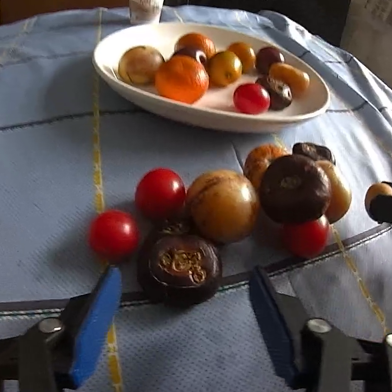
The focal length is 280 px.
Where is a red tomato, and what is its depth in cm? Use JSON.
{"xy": [114, 234], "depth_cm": 13.8}
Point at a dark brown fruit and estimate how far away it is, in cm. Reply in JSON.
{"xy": [180, 269], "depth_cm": 13.1}
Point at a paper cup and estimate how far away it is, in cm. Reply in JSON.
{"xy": [147, 1], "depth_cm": 38.8}
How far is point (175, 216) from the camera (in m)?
0.15
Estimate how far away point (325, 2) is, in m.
1.09
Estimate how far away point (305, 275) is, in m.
0.16
